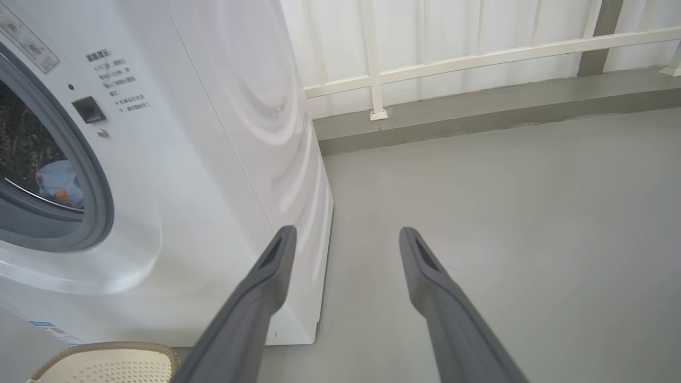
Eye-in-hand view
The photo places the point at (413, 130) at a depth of 915 millimetres.
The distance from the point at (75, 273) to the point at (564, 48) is 1402 millimetres.
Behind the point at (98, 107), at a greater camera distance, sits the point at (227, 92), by 54 millimetres.
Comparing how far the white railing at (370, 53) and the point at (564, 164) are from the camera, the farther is the white railing at (370, 53).
